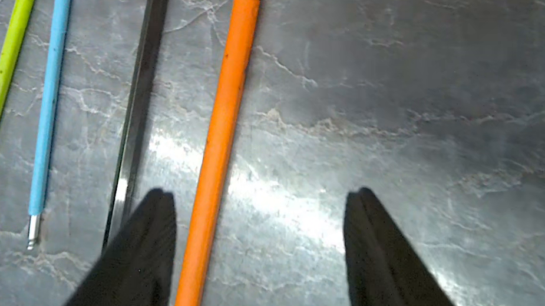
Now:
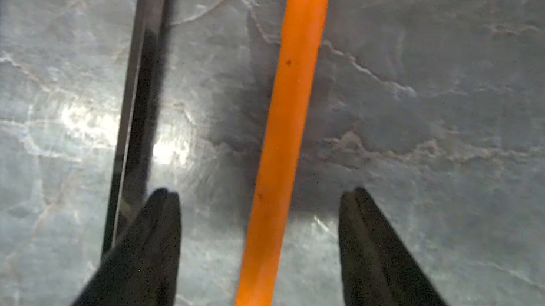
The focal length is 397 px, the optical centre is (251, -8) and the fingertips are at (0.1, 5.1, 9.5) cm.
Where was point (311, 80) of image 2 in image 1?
[244, 73]
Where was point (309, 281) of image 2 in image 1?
[243, 213]
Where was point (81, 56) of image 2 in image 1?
[113, 49]
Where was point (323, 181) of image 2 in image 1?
[255, 142]
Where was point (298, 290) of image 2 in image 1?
[236, 219]
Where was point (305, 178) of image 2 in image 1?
[242, 138]
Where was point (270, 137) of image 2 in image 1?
[216, 105]
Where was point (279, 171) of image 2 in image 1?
[220, 128]
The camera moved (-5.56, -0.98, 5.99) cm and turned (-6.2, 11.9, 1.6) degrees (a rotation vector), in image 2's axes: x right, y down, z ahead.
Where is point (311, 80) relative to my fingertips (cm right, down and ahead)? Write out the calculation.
Match in image 1: (244, 73)
Lens distortion: small
With the camera's turn undone = (244, 73) rotated by (6.2, -11.9, -1.6) degrees = (162, 32)
Disparity in x = 162 - 311 = -149 px
Pixels from centre = 162 - 251 = -89 px
Depth = (focal length · move right - pixels from centre · move ahead) / disparity = (397 · (-5.56) - (-89) · 5.99) / (-149) = (-2207.32 - (-533.11)) / (-149) = -1674.21 / (-149) = 11.2 cm
Right of the camera ≈ 1.7 cm
Down from the camera ≈ 2.3 cm
Offset = (right, down, depth) - fingertips = (1.7, 2.3, 11.2) - (0.1, 5.1, 9.5) = (1.6, -2.8, 1.7) cm
Between the fingers? no
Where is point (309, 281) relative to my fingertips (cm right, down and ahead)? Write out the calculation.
Match in image 1: (243, 213)
Lens distortion: small
With the camera's turn undone = (243, 213) rotated by (6.2, -11.9, -1.6) degrees = (167, 165)
Disparity in x = 167 - 309 = -142 px
Pixels from centre = 167 - 251 = -84 px
Depth = (focal length · move right - pixels from centre · move ahead) / disparity = (397 · (-5.56) - (-84) · 5.99) / (-142) = (-2207.32 - (-503.16)) / (-142) = -1704.16 / (-142) = 12.0 cm
Right of the camera ≈ 1.7 cm
Down from the camera ≈ 8.2 cm
Offset = (right, down, depth) - fingertips = (1.7, 8.2, 12.0) - (0.1, 5.1, 9.5) = (1.6, 3.1, 2.5) cm
Between the fingers? no
